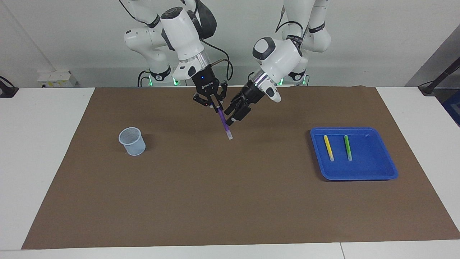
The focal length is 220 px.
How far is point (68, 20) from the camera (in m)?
1.530
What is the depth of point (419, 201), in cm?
89.0
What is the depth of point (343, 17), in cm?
159.9
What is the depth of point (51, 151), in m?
0.988
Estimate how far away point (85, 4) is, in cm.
144.3
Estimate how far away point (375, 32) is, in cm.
169.9
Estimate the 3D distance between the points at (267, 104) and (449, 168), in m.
0.863
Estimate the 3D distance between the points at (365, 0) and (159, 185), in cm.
175.9
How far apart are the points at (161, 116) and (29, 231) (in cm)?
65.7
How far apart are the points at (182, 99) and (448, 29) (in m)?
2.111
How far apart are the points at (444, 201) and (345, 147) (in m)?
0.412
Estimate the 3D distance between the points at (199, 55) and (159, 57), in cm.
63.6
